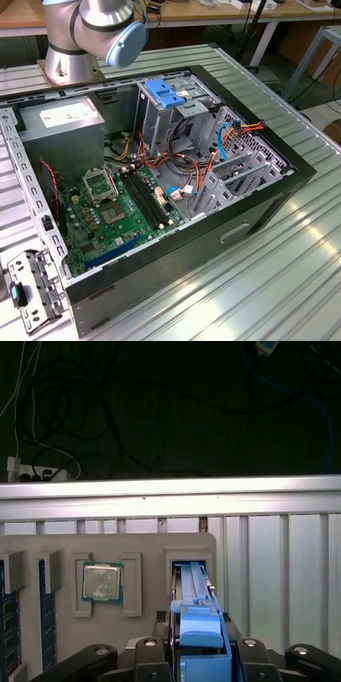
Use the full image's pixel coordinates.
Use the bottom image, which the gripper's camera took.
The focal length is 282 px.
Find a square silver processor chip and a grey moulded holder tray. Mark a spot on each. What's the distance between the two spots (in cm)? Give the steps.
Square silver processor chip: pixel (102, 582), depth ≈ 25.5 cm
Grey moulded holder tray: pixel (145, 543), depth ≈ 26.7 cm
Difference across the image ≈ 5.1 cm
Depth difference = 26.7 - 25.5 = 1.2 cm
Distance = sqrt(difference across the image^2 + depth difference^2) = sqrt(5.1^2 + 1.2^2) = 5.2 cm
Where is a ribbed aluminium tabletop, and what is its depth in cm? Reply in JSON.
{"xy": [307, 576], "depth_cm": 28.0}
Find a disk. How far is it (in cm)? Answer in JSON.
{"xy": [193, 579], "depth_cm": 19.5}
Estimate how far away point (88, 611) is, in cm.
26.0
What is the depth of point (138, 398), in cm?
109.7
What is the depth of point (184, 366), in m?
1.093
